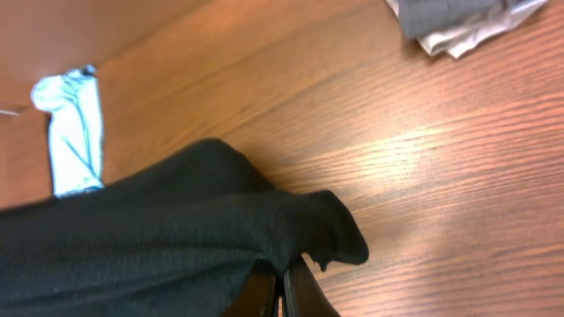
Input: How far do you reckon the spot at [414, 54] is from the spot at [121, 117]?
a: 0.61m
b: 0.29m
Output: a
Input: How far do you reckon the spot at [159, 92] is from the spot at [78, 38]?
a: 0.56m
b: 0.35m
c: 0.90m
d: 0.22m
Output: d
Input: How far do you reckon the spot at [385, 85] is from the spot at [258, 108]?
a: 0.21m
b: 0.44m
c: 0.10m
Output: a
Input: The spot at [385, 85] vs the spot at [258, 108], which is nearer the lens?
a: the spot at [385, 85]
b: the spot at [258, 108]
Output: a
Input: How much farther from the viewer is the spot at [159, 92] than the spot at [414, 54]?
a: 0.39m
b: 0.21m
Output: b
